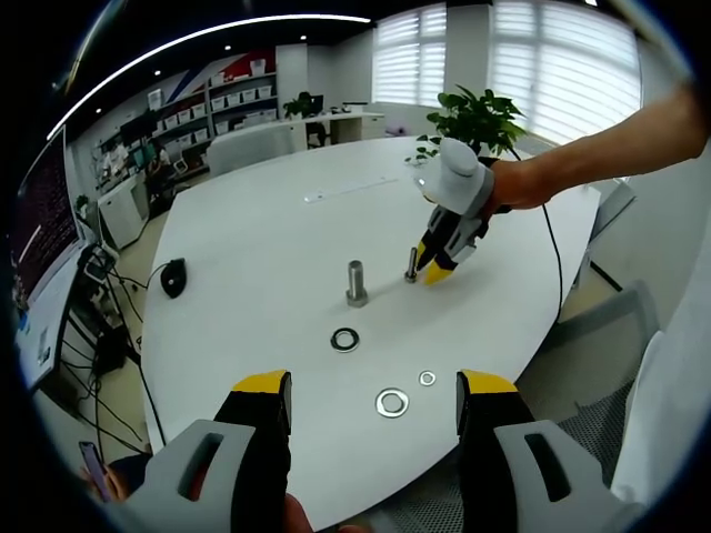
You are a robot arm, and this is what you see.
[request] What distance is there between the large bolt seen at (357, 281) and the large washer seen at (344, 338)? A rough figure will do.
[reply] approx. 8 centimeters
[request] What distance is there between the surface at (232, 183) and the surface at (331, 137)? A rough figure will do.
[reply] approx. 351 centimeters
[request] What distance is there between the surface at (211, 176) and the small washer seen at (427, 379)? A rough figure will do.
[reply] approx. 119 centimeters
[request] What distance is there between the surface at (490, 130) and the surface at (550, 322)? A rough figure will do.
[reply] approx. 80 centimeters
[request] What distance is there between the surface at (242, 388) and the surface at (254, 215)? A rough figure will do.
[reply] approx. 56 centimeters
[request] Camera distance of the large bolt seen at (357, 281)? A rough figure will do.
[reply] approx. 31 centimeters
